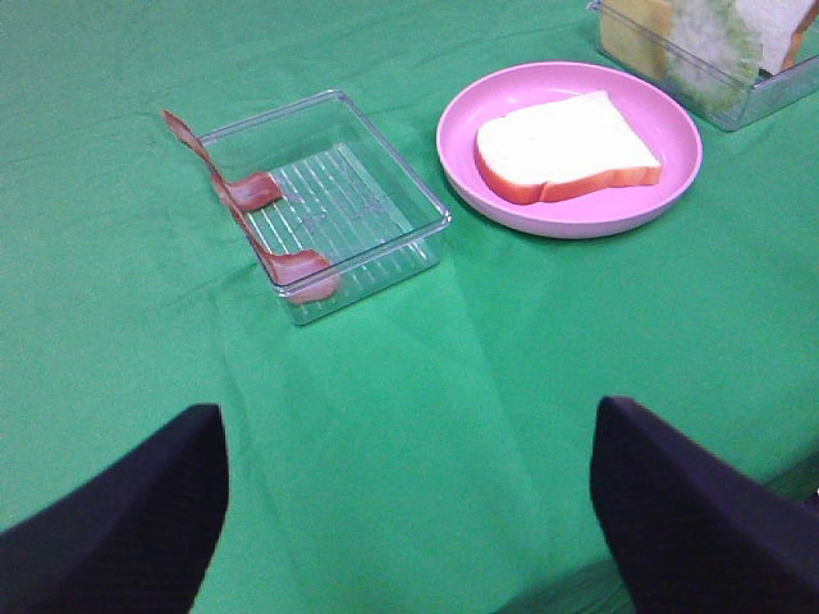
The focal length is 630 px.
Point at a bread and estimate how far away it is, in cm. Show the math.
Position in the image: (570, 147)
Edges: (476, 163), (636, 135)
Apparent size = sqrt((636 - 476)^2 + (163 - 135)^2) = 162 px
Physical size ≈ 13.2 cm
Distance = focal length * physical size / apparent size = 630 * 13.2 / 162 = 51.3 cm
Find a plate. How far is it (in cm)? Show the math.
Position in the image: (612, 210)
Edges: (438, 149), (701, 149)
Apparent size = 701 - 438 = 263 px
Physical size ≈ 20.8 cm
Distance = focal length * physical size / apparent size = 630 * 20.8 / 263 = 49.8 cm
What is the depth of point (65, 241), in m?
0.515
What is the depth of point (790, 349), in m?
0.414
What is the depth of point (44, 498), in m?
0.375
